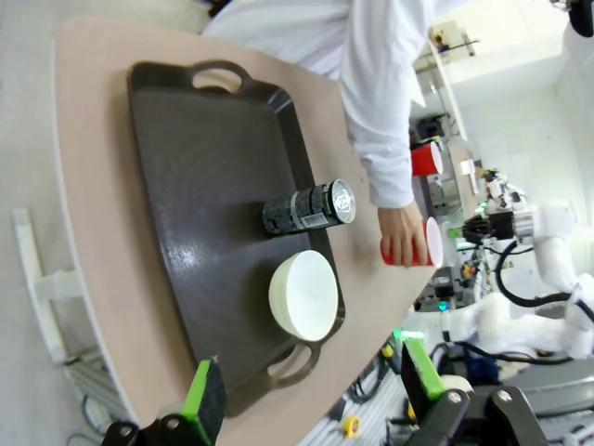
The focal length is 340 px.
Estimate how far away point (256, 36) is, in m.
0.582
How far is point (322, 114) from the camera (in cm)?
64.1
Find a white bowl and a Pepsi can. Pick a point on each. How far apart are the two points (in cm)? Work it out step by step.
White bowl: at (304, 295), depth ≈ 40.1 cm
Pepsi can: at (306, 210), depth ≈ 38.0 cm
Offset across the image ≈ 10.2 cm
Depth offset = 40.1 - 38.0 = 2.1 cm
Straight-line distance = √(offset across the image² + depth offset²) = √(10.2² + 2.1²) = 10.4 cm
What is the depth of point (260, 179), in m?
0.450
